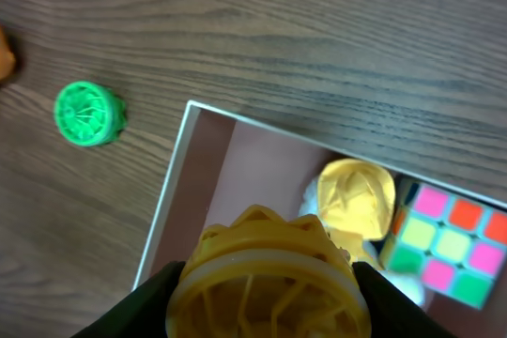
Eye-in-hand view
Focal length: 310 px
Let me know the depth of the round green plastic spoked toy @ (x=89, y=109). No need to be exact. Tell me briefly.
The distance from the camera to the round green plastic spoked toy @ (x=89, y=109) is 9in.
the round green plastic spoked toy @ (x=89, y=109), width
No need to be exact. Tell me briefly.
The estimated width of the round green plastic spoked toy @ (x=89, y=109) is 2in.
